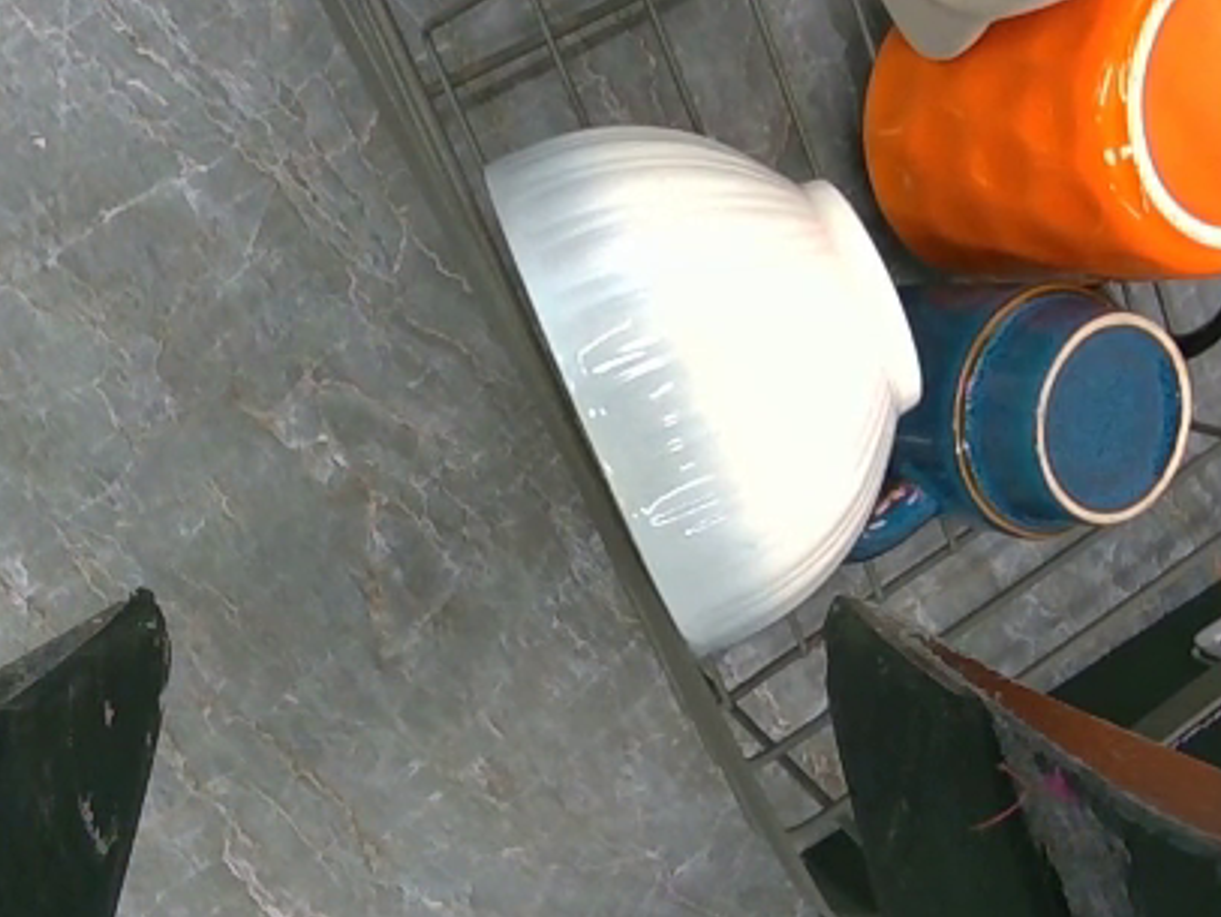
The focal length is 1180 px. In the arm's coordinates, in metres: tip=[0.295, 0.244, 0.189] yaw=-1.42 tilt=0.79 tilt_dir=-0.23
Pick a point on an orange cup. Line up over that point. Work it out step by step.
Orange cup: pixel (1153, 127)
Spot straight below the gripper: (264, 460)
Offset right in the picture ≈ 0.180 m
Offset up in the picture ≈ 0.080 m
Picture right, in the arm's axes = (cos(yaw), sin(yaw)) = (cos(-1.42), sin(-1.42)) = (0.150, -0.989)
Picture up, in the arm's axes = (-sin(yaw), cos(yaw)) = (0.989, 0.150)
Move = offset right × picture right + offset up × picture up = 0.180 × (0.150, -0.989) + 0.080 × (0.989, 0.150) = (0.106, -0.166) m
New position = tip + move = (0.295, 0.244) + (0.106, -0.166) = (0.401, 0.078) m
Length of the move = √(0.106² + (-0.166)²) = 0.197 m
Already lined up (within 0.02 m)? 0.197 ≥ 0.02, so no
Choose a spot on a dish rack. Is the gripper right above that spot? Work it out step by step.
Dish rack: pixel (596, 7)
Spot straight below the gripper: (264, 460)
Offset right in the picture ≈ 0.086 m
Offset up in the picture ≈ 0.117 m
Picture right, in the arm's axes = (cos(yaw), sin(yaw)) = (cos(-1.42), sin(-1.42)) = (0.150, -0.989)
Picture up, in the arm's axes = (-sin(yaw), cos(yaw)) = (0.989, 0.150)
Move = offset right × picture right + offset up × picture up = 0.086 × (0.150, -0.989) + 0.117 × (0.989, 0.150) = (0.129, -0.068) m
New position = tip + move = (0.295, 0.244) + (0.129, -0.068) = (0.424, 0.176) m
Length of the move = √(0.129² + (-0.068)²) = 0.146 m
Lined up (within 0.02 m)? 0.146 ≥ 0.02, so no
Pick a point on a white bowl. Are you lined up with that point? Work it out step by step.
White bowl: pixel (717, 308)
Spot straight below the gripper: (264, 460)
Offset right in the picture ≈ 0.064 m
Offset up in the picture ≈ 0.040 m
Picture right, in the arm's axes = (cos(yaw), sin(yaw)) = (cos(-1.42), sin(-1.42)) = (0.150, -0.989)
Picture up, in the arm's axes = (-sin(yaw), cos(yaw)) = (0.989, 0.150)
Move = offset right × picture right + offset up × picture up = 0.064 × (0.150, -0.989) + 0.040 × (0.989, 0.150) = (0.049, -0.057) m
New position = tip + move = (0.295, 0.244) + (0.049, -0.057) = (0.344, 0.187) m
Length of the move = √(0.049² + (-0.057)²) = 0.075 m
Lined up (within 0.02 m)? 0.075 ≥ 0.02, so no
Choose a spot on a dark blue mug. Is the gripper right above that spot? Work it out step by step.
Dark blue mug: pixel (1045, 428)
Spot straight below the gripper: (264, 460)
Offset right in the picture ≈ 0.161 m
Offset up in the picture ≈ 0.012 m
Picture right, in the arm's axes = (cos(yaw), sin(yaw)) = (cos(-1.42), sin(-1.42)) = (0.150, -0.989)
Picture up, in the arm's axes = (-sin(yaw), cos(yaw)) = (0.989, 0.150)
Move = offset right × picture right + offset up × picture up = 0.161 × (0.150, -0.989) + 0.012 × (0.989, 0.150) = (0.036, -0.157) m
New position = tip + move = (0.295, 0.244) + (0.036, -0.157) = (0.331, 0.087) m
Length of the move = √(0.036² + (-0.157)²) = 0.161 m
Lined up (within 0.02 m)? 0.161 ≥ 0.02, so no
